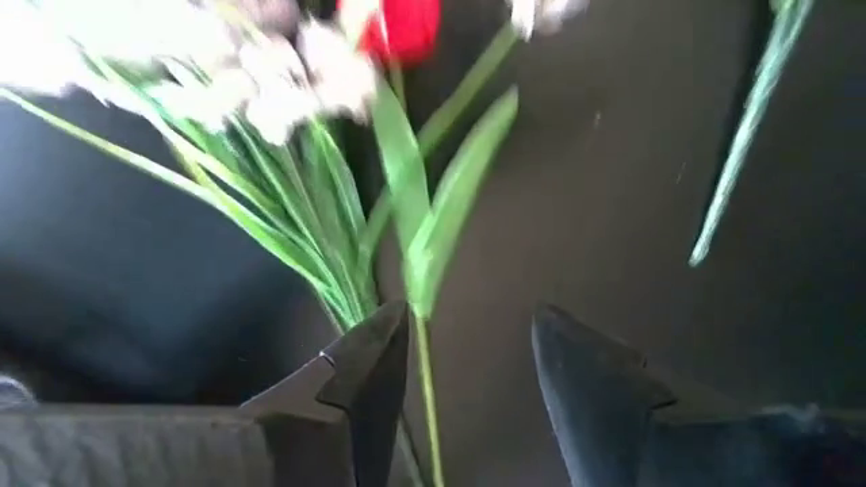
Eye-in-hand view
I need to line up with the thin green stem at pixel (426,392). How far sideways in inches?
Answer:
left by 0.6 inches
How far is the thin green stem at pixel (426,392) in front of your fingers, counting only the direction they point?
(1) 7.0 inches
(2) 3.3 inches
(3) 30.6 inches
(4) 14.6 inches
Answer:
(2) 3.3 inches
